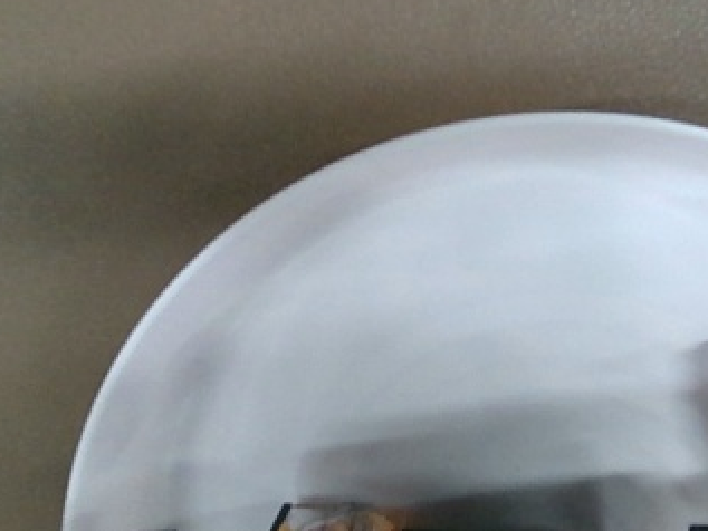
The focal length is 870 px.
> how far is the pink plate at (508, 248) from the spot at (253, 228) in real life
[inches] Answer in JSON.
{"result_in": 1.8}
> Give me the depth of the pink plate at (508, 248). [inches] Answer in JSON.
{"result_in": 6.2}
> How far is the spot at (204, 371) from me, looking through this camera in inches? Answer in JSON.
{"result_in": 6.6}
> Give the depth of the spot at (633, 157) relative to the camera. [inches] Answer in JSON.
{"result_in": 5.6}
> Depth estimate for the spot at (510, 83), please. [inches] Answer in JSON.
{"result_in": 6.1}
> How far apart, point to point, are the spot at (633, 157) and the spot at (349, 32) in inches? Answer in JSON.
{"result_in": 2.2}
